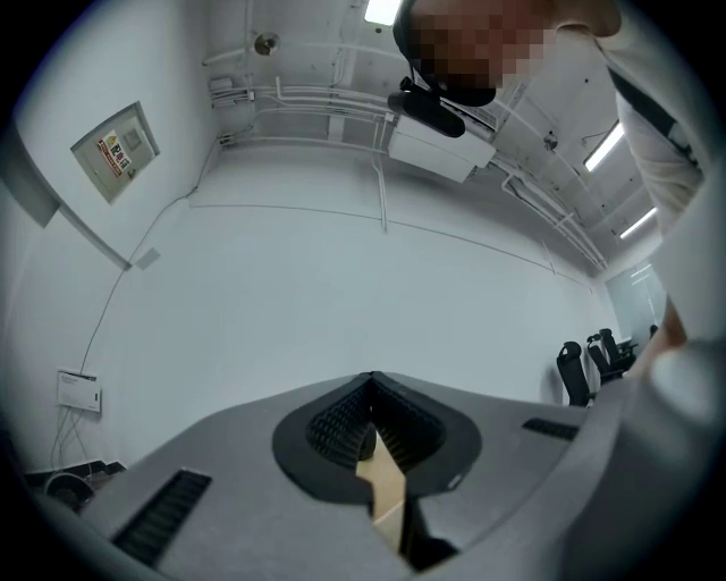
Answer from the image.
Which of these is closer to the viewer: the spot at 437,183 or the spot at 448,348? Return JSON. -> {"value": "spot at 448,348"}
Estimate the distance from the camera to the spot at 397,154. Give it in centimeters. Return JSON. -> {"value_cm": 136.1}
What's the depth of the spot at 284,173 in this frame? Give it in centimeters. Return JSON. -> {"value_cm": 128.7}
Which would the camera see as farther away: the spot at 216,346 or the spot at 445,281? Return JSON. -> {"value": "spot at 445,281"}
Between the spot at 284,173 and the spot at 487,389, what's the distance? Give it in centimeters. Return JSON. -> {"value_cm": 234.1}
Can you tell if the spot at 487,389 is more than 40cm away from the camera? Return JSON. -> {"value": true}
